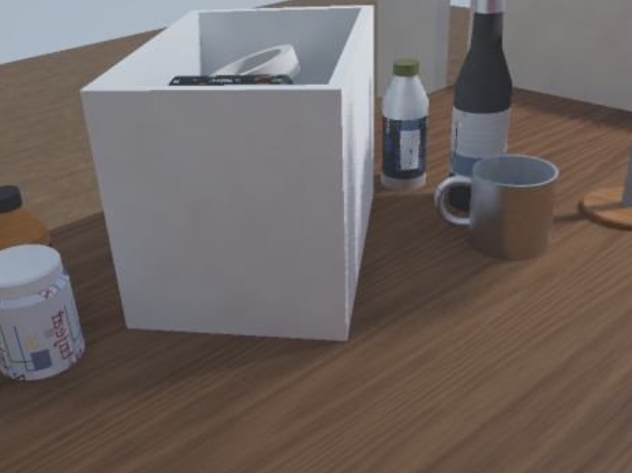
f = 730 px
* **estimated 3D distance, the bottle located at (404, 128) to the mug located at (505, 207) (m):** 0.192
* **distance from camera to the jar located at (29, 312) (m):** 0.558
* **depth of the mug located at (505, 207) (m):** 0.715
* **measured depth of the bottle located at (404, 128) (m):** 0.861
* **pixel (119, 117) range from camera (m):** 0.561
